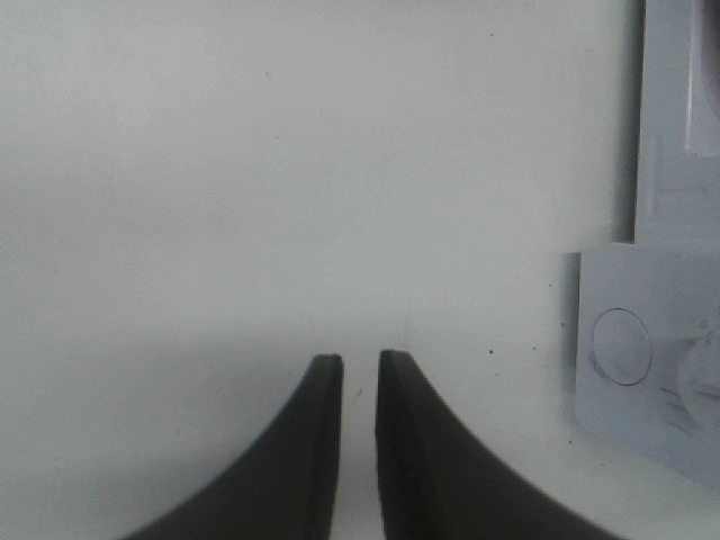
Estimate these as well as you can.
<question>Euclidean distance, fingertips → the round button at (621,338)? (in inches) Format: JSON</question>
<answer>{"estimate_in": 7.4}</answer>
